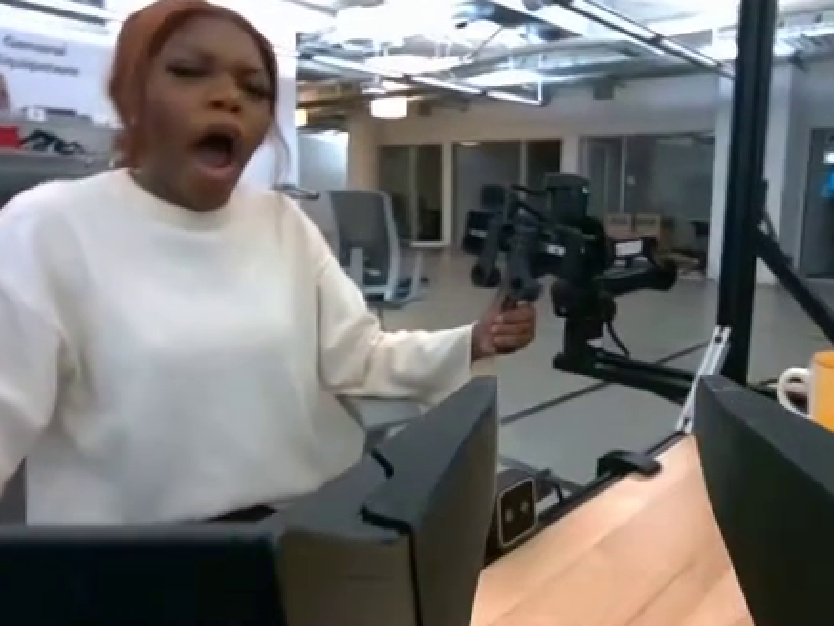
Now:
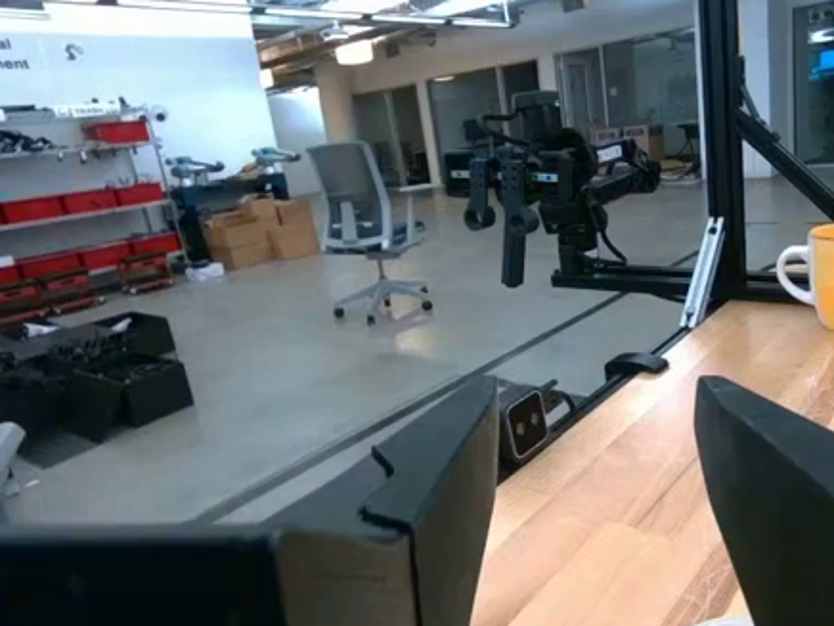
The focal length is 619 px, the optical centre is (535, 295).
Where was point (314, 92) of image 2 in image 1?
[343, 138]
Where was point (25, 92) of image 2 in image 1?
[70, 98]
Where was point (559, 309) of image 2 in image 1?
[550, 384]
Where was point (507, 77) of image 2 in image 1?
[531, 152]
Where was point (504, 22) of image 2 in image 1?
[535, 100]
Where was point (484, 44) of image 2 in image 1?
[514, 118]
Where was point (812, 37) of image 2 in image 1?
[826, 157]
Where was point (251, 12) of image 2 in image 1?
[299, 56]
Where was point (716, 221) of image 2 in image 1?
[722, 330]
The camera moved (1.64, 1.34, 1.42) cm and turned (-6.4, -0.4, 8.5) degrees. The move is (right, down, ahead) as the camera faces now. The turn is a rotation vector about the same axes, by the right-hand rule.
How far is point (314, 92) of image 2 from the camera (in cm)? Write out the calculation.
In image 1: (343, 138)
Lens distortion: small
Corrected for the turn = (343, 138) rotated by (6.4, 0.4, -8.5) degrees = (315, 94)
Disparity in y = 94 - 92 = 2 px, too small to triangulate
Depth by eye ~ 539.3 cm
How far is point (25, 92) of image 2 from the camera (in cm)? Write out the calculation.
In image 1: (70, 98)
Lens distortion: small
Corrected for the turn = (70, 98) rotated by (6.4, 0.4, -8.5) degrees = (30, 95)
Disparity in x = 30 - 25 = 5 px, too small to triangulate
Depth by eye ~ 450.1 cm
